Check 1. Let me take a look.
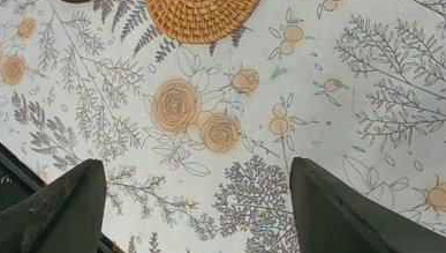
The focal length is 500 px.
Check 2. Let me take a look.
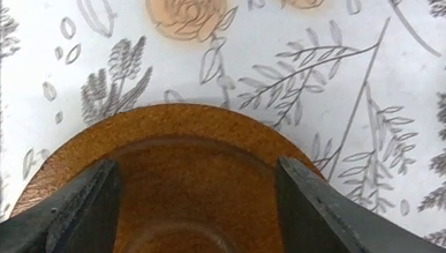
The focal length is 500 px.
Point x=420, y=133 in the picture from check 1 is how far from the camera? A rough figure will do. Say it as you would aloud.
twenty-nine centimetres

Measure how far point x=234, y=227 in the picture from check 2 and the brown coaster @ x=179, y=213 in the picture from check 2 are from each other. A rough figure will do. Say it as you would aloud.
two centimetres

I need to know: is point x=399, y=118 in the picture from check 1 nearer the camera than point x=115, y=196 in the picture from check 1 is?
yep

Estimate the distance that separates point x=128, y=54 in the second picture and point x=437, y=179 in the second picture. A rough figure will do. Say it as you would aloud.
eleven centimetres

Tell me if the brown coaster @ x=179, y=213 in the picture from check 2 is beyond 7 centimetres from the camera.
yep

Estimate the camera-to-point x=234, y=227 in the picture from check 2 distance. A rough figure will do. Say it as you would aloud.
fifteen centimetres

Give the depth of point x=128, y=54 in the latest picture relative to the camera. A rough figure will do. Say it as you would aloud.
sixteen centimetres

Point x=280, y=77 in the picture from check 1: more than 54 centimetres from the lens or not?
nope

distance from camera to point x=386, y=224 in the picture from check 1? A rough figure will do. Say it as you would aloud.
nine centimetres

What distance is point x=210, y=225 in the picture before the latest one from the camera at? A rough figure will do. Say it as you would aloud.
thirty-four centimetres

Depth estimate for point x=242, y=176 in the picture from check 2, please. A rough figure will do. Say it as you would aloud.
sixteen centimetres

